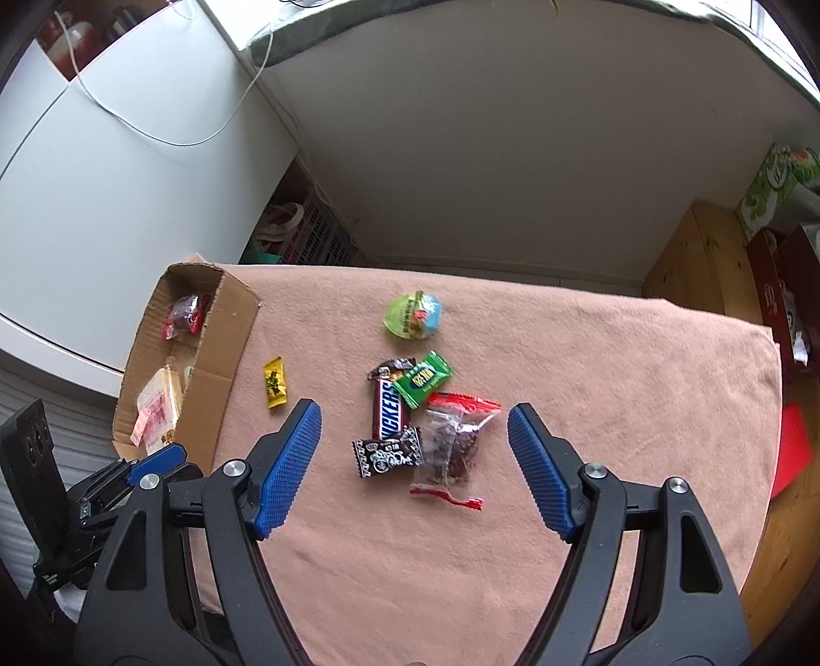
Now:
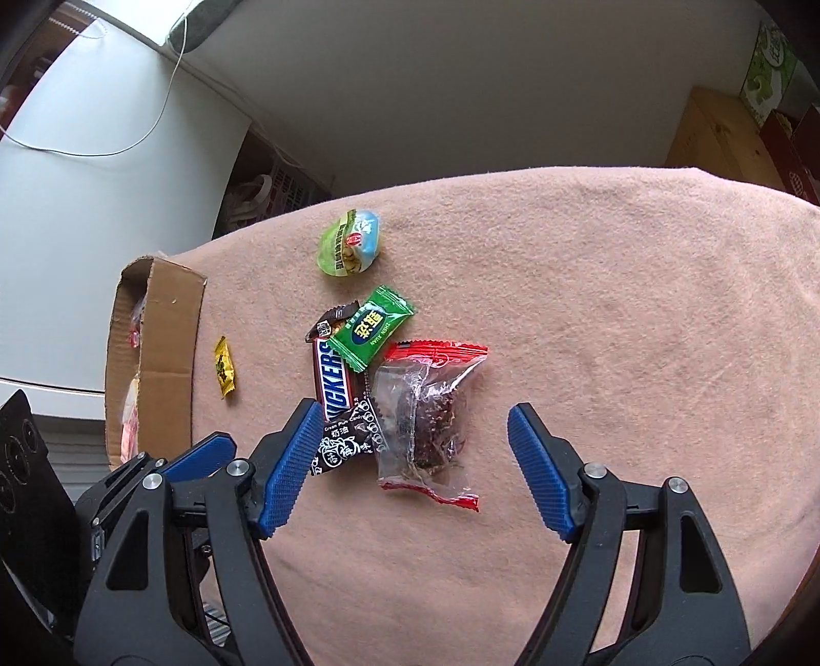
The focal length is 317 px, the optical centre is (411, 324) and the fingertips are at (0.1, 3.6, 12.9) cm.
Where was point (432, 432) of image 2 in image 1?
[462, 452]
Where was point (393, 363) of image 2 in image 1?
[436, 406]
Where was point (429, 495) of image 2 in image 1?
[446, 498]
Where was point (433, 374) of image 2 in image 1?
[466, 416]
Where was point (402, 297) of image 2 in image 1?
[446, 362]
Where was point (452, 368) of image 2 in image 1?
[479, 415]
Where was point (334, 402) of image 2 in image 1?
[388, 427]
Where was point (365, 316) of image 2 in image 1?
[420, 370]
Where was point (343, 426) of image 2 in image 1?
[395, 443]
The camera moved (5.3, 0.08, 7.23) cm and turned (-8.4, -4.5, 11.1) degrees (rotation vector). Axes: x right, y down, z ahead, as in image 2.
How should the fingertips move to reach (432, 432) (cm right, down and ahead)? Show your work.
Match in image 1: (462, 452)
Lens distortion: too large to triangulate
Estimated depth ≈ 12.8 cm
Right of the camera = (x − centre x) × depth / focal length = (432 − 411) × 12.8 / 317 = 0.8 cm
Down from the camera = (y − centre y) × depth / focal length = (432 − 324) × 12.8 / 317 = 4.4 cm
Offset = (right, down, depth) − fingertips = (0.8, 4.4, 12.8) − (0.1, 3.6, 12.9) = (0.7, 0.8, -0.1) cm
Between the fingers? yes
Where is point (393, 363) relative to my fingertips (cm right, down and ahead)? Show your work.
Match in image 1: (436, 406)
Lens distortion: small
Without the rotation = (436, 406) rotated by (8.4, 4.5, -11.1) degrees = (471, 350)
Shift in x = 471 − 393 = 78 px
Pixels from centre = 471 − 411 = 60 px
Depth = (focal length × move right − pixels from centre × move ahead) / shift = (317 × 5.3 − 60 × 7.23) / 78 = (1680.1 − 433.8) / 78 = 1246.3 / 78 = 16.0 cm
Right of the camera = (x − centre x) × depth / focal length = (393 − 411) × 16.0 / 317 = -0.9 cm
Down from the camera = (y − centre y) × depth / focal length = (363 − 324) × 16.0 / 317 = 2.0 cm
Offset = (right, down, depth) − fingertips = (-0.9, 2.0, 16.0) − (0.1, 3.6, 12.9) = (-1.0, -1.6, 3.1) cm
Between the fingers? no
